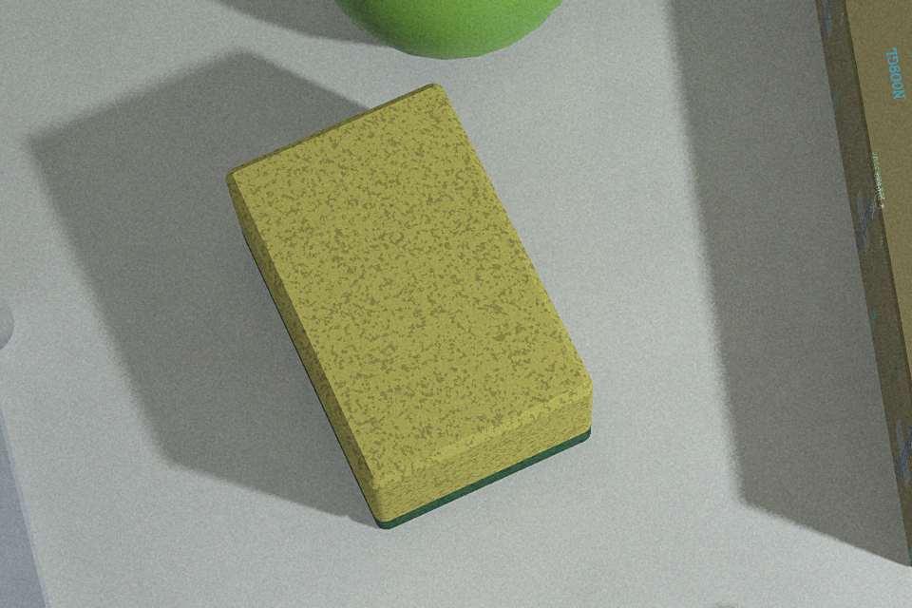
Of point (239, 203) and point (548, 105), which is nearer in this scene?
point (239, 203)

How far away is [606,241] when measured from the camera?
59.3 centimetres

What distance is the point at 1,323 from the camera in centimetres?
58.1

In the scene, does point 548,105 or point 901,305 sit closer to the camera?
point 901,305

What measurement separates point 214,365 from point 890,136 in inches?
6.64

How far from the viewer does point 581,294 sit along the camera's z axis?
0.588 m

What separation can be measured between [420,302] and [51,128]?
119 mm

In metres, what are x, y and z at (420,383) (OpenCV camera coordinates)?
(-0.008, 0.018, 0.543)

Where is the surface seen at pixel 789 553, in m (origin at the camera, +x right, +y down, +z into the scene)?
(0.077, 0.058, 0.564)

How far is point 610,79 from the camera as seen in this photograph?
0.608m

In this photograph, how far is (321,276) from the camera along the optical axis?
0.553m

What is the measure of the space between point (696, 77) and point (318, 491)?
141 mm

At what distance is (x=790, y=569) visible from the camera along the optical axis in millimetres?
563

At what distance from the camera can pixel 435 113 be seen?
1.858ft

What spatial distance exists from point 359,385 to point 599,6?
0.431ft

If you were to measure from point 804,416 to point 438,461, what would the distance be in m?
0.094

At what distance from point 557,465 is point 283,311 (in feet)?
0.243

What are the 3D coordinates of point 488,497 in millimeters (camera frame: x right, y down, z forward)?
(8, 45, 572)

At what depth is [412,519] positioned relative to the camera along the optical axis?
569 millimetres

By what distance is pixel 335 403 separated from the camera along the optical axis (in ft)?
1.781
